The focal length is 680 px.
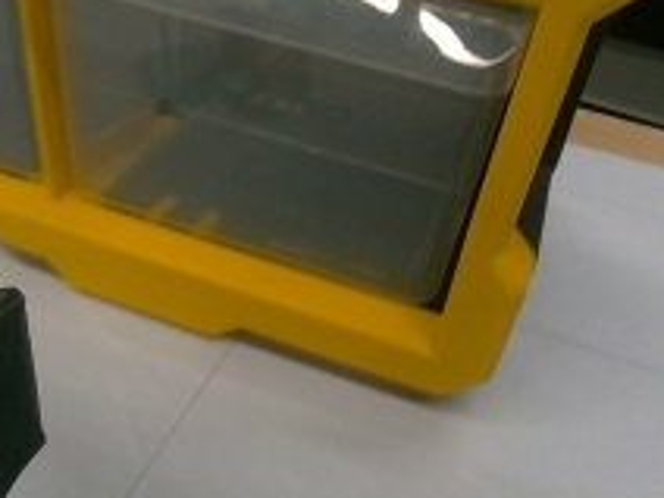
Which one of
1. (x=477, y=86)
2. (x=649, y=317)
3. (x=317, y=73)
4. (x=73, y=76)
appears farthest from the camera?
(x=649, y=317)

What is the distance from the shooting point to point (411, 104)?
15.2 centimetres

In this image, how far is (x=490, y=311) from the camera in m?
0.161

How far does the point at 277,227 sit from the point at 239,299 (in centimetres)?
2.3

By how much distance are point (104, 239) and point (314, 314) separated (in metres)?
0.064

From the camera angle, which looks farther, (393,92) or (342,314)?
(342,314)

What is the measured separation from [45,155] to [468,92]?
118mm

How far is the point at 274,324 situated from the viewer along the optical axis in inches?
7.33

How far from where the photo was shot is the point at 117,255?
19.1 cm

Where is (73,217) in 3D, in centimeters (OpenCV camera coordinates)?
(-7.5, -0.9, 19.7)

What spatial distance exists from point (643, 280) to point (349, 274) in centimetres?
13.2

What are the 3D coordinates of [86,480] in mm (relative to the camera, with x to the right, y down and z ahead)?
(-59, 56, 158)

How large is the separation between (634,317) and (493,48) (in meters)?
0.141

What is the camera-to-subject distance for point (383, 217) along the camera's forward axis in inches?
6.67

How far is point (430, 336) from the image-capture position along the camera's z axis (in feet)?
0.579

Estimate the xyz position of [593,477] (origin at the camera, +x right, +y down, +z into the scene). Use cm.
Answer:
(6.9, 6.1, 17.9)

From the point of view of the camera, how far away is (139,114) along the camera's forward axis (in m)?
0.177

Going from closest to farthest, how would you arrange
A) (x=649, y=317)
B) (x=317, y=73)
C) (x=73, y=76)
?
(x=317, y=73)
(x=73, y=76)
(x=649, y=317)

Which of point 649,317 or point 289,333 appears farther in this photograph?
point 649,317

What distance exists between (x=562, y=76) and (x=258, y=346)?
0.372 feet

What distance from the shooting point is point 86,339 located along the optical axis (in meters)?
0.194

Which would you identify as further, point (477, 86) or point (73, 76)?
point (73, 76)

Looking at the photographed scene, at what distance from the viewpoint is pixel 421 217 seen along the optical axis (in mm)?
167
